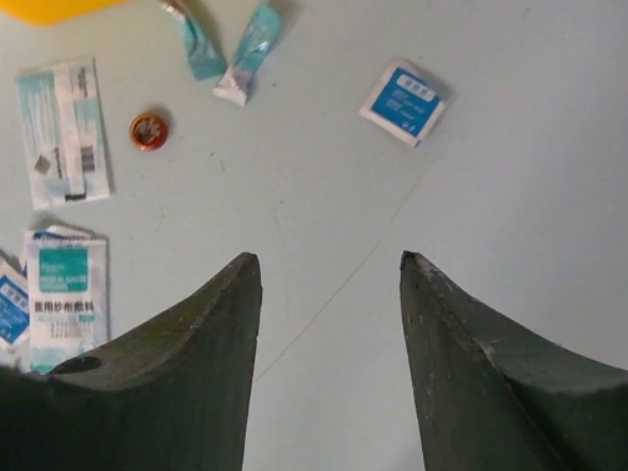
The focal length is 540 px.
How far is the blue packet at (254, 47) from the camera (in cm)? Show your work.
Real size ~ 6.9 cm
Edge pixels: (228, 99), (274, 10)
Size in pixels = sqrt((274 - 228)**2 + (99 - 10)**2) = 100 px
Distance = focal length * real size / size in pixels = 540 * 6.9 / 100 = 37.3 cm
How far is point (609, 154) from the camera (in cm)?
36.1
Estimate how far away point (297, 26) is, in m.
0.379
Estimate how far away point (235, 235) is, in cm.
38.1
